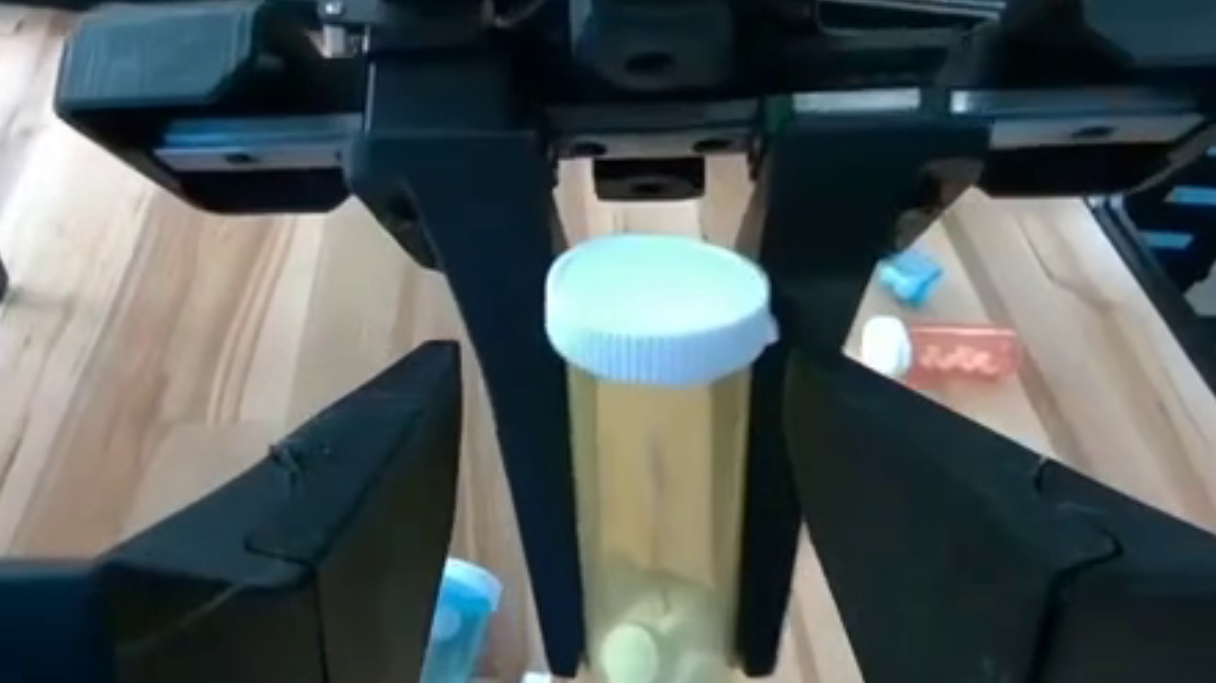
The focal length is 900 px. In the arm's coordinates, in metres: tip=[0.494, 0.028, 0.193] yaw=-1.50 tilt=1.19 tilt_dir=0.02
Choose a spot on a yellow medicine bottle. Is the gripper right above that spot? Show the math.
Yellow medicine bottle: pixel (653, 488)
Spot straight below the gripper: (641, 387)
Offset right in the picture ≈ 0.002 m
Offset up in the picture ≈ -0.007 m
Picture right, in the arm's axes = (cos(yaw), sin(yaw)) = (cos(-1.50), sin(-1.50)) = (0.071, -0.997)
Picture up, in the arm's axes = (-sin(yaw), cos(yaw)) = (0.997, 0.071)
Move = offset right × picture right + offset up × picture up = 0.002 × (0.071, -0.997) + (-0.007) × (0.997, 0.071) = (-0.007, -0.002) m
Goal = tip + move = (0.494, 0.028) + (-0.007, -0.002) = (0.487, 0.026) m
Distance to move = √((-0.007)² + (-0.002)²) = 0.007 m
Lined up (within 0.02 m)? 0.007 < 0.02, so yes
